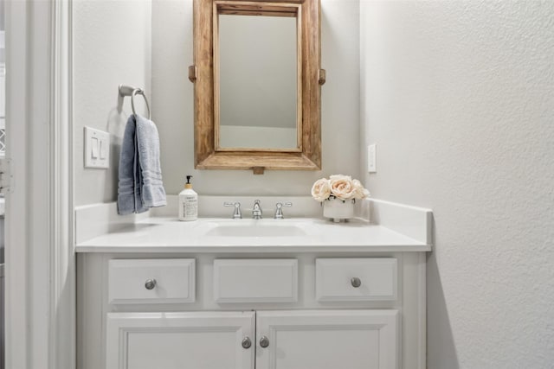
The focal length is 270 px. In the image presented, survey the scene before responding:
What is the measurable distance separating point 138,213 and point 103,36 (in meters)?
0.58

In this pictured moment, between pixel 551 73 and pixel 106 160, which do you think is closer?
pixel 551 73

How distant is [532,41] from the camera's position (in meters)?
0.45

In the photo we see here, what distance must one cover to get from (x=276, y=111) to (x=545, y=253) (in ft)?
3.29

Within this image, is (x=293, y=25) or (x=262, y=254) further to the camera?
(x=293, y=25)

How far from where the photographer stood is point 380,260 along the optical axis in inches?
28.3

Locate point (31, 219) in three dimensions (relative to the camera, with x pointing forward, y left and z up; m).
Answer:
(0.63, 0.58, -0.08)

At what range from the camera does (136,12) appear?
106 cm

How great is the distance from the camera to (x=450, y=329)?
65 centimetres

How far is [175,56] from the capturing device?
1.20 metres

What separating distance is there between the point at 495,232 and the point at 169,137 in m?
1.18

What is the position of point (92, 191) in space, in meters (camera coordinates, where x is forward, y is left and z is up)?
(0.80, 0.55, -0.02)

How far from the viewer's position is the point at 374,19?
111cm

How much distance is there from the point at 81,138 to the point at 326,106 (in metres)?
0.96

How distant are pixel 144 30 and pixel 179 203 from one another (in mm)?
760

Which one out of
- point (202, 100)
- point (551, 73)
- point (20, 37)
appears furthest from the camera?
point (202, 100)

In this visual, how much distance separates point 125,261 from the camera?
69 centimetres

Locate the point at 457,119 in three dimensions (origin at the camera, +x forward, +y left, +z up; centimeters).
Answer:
(62, -42, 15)

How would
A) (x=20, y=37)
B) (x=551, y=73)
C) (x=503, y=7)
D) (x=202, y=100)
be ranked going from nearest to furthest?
(x=551, y=73) → (x=503, y=7) → (x=20, y=37) → (x=202, y=100)

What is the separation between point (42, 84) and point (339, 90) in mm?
1077

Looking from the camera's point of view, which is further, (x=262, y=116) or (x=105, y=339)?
(x=262, y=116)

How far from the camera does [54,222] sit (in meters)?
0.64

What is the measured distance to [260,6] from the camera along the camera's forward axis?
119 centimetres
